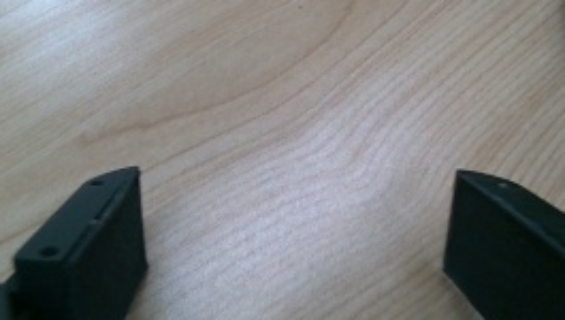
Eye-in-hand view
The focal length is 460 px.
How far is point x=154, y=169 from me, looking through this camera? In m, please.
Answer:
About 0.114 m from the camera.
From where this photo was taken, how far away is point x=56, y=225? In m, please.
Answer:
Around 0.070 m.
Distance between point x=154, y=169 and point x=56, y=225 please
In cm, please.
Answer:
Just about 4.5 cm.
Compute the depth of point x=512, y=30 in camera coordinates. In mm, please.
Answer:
154 mm.
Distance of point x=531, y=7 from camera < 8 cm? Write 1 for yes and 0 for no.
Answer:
0
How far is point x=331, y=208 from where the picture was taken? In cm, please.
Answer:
Point x=331, y=208 sits about 11.4 cm away.
